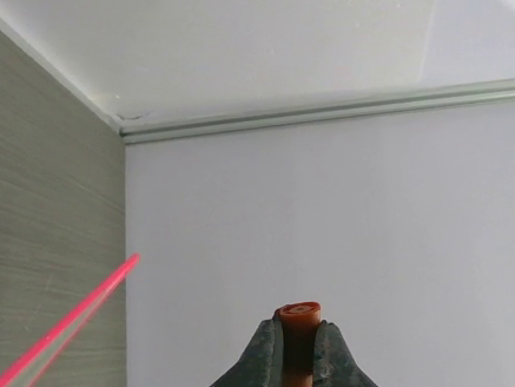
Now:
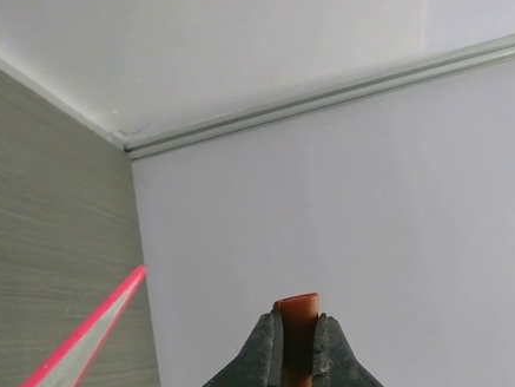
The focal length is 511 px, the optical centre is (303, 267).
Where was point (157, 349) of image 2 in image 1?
[127, 332]
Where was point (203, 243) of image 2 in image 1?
[185, 235]
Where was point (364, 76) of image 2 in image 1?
[361, 97]
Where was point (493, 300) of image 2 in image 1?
[453, 324]
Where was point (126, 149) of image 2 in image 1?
[122, 133]
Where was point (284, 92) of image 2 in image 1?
[283, 101]
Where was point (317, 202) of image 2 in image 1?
[301, 210]
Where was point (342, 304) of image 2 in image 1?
hidden
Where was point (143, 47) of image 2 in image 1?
[155, 41]
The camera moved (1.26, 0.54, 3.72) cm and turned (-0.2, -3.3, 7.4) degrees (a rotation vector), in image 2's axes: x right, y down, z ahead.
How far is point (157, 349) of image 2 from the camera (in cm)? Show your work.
Match in image 1: (127, 332)
Lens distortion: small
Corrected for the turn = (127, 332) rotated by (0.2, 3.3, -7.4) degrees = (169, 349)
Shift in x = 169 − 157 = 12 px
Pixels from centre = 169 − 303 = -134 px
Depth = (focal length × move right − pixels from centre × move ahead) / shift = (511 × 1.26 − (-134) × 3.72) / 12 = (643.86 − (-498.48)) / 12 = 1142.34 / 12 = 95.2 cm
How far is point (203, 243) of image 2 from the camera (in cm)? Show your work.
Match in image 1: (185, 235)
Lens distortion: small
Corrected for the turn = (185, 235) rotated by (0.2, 3.3, -7.4) degrees = (212, 247)
Shift in x = 212 − 203 = 9 px, too small to triangulate
Estimated depth ≈ 96.2 cm
